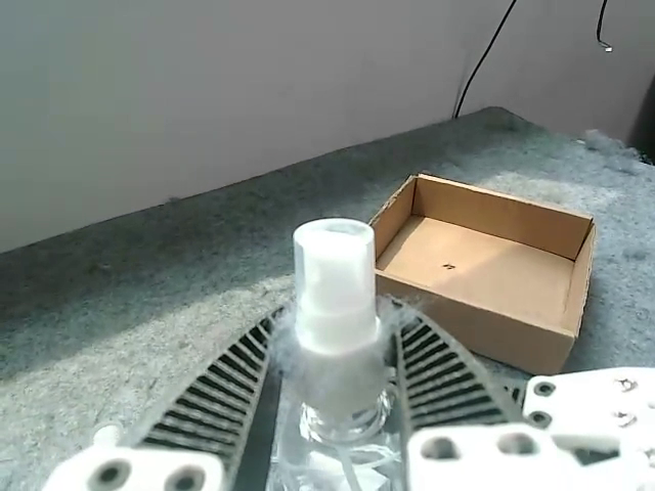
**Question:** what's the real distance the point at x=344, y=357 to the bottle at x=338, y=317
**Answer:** 1 cm

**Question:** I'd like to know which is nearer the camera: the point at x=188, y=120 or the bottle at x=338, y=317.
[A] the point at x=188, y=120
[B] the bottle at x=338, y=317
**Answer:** [B]

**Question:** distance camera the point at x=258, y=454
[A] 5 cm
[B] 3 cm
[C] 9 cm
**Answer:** [C]

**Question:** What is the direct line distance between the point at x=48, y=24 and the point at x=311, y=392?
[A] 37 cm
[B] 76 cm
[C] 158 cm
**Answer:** [A]

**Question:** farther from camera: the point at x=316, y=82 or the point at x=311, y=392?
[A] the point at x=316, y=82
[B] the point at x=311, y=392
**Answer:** [A]

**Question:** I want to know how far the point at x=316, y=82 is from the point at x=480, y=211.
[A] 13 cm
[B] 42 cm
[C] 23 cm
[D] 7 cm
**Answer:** [C]

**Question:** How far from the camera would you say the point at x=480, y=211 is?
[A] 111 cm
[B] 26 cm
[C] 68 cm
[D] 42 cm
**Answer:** [D]

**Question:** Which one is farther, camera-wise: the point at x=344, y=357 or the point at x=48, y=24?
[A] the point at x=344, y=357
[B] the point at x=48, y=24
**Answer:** [B]

